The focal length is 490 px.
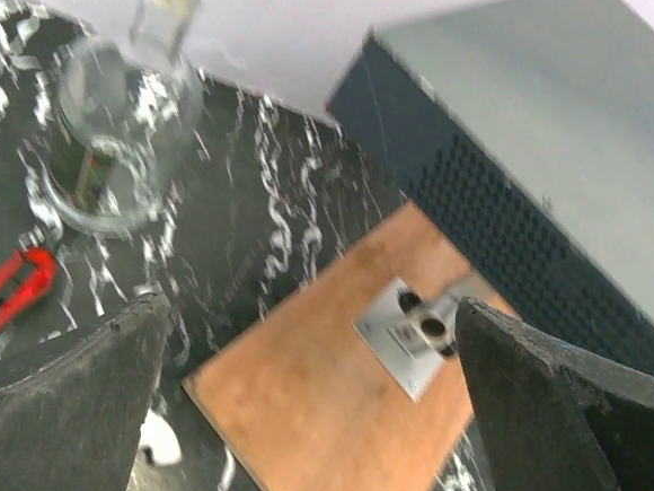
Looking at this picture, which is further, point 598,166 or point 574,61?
point 574,61

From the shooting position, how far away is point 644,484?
0.066 meters

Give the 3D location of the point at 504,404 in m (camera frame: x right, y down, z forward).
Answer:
(0.041, 0.037, 0.112)

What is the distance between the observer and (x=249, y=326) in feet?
1.462

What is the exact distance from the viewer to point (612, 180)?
0.760 ft

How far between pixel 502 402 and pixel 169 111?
287 mm

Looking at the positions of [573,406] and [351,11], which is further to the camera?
[351,11]

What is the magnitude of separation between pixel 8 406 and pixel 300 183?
0.504m

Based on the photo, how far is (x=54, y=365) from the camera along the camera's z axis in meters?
0.088

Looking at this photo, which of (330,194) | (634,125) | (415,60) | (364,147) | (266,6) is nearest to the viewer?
(415,60)

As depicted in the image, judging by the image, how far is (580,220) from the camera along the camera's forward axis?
0.194 m

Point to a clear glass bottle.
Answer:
[118,129]

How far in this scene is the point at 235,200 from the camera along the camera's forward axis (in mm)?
504

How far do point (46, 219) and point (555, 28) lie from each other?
0.404 metres

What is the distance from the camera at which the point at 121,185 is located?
357 mm

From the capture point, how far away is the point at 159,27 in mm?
281

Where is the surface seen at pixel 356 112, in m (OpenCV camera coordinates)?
(0.013, -0.059, 0.216)
